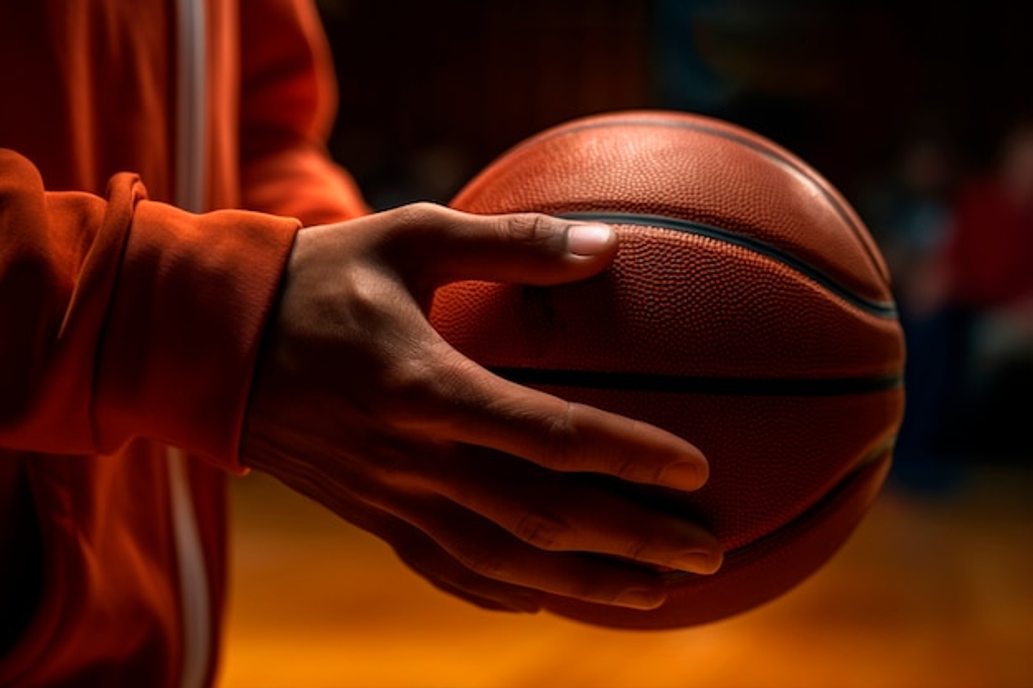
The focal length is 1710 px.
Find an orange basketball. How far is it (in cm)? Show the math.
Position in the image: (703, 334)
Endpoints: (575, 121), (832, 551)
Span in the image = sqrt((832 - 575)^2 + (551 - 121)^2) = 501 px
Physical span: about 23.0 cm
Depth = focal length * physical span / span in the image = 1710 * 23.0 / 501 = 78.5 cm
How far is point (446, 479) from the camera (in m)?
0.698
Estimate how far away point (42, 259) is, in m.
0.675
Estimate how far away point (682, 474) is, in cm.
70.9
